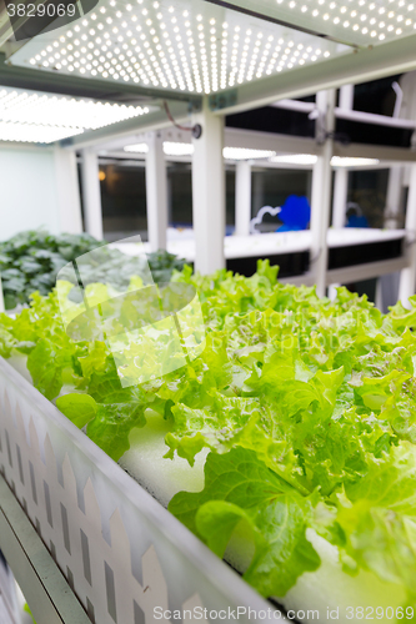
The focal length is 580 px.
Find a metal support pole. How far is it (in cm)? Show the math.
Position in the image: (321, 189)
Endpoints: (319, 293), (326, 91)
Size in pixels = sqrt((326 - 319)**2 + (293 - 91)**2) = 202 px
True size ~ 78.3 cm
Depth = focal length * true size / size in pixels = 580 * 78.3 / 202 = 224.8 cm
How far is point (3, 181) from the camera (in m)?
1.573
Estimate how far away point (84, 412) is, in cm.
84.2
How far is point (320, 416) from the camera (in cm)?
77.4
